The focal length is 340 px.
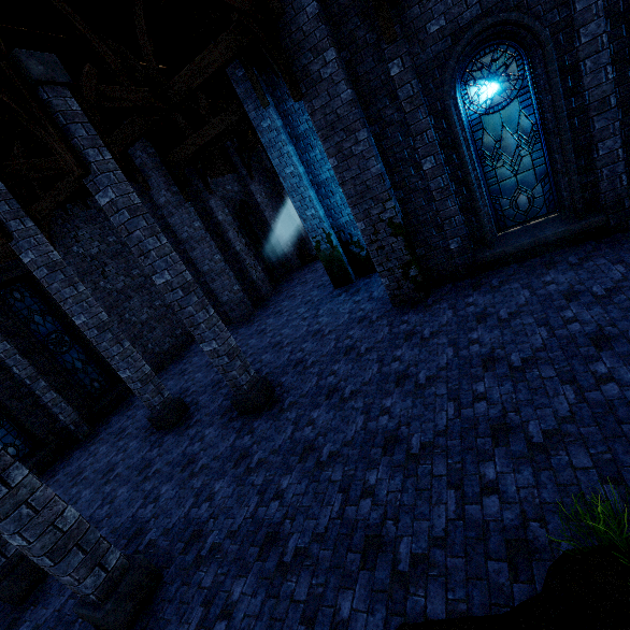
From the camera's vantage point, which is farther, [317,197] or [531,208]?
[317,197]

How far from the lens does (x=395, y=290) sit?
8856mm

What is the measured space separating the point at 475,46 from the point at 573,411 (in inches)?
272

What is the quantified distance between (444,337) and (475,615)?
4.64 metres

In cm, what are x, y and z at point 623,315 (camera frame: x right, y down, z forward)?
(463, 1, 503)

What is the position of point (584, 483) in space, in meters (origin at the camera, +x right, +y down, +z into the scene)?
(2.71, 1.69, 3.33)

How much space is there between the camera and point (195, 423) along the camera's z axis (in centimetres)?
872

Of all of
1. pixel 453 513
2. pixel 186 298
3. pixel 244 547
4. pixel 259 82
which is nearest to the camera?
pixel 453 513

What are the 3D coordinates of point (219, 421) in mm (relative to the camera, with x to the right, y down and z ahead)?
(-2247, 2545, 8145)

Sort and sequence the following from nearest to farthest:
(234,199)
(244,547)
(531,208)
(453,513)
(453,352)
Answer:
1. (453,513)
2. (244,547)
3. (453,352)
4. (531,208)
5. (234,199)

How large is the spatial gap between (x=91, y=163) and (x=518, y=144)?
827cm

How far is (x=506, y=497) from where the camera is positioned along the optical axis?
3.57 m

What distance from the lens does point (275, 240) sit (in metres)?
19.3

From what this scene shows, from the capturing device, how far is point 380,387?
249 inches

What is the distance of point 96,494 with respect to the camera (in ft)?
26.0

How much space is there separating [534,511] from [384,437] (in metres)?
2.18

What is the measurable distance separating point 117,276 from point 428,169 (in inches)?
493

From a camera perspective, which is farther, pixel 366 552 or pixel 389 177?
pixel 389 177

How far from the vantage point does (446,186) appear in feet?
25.3

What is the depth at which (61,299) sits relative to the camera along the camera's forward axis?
8.01 m

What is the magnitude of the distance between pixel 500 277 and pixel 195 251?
1136 cm

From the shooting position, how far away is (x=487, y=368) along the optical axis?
543cm

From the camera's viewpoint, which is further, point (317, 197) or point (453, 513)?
point (317, 197)
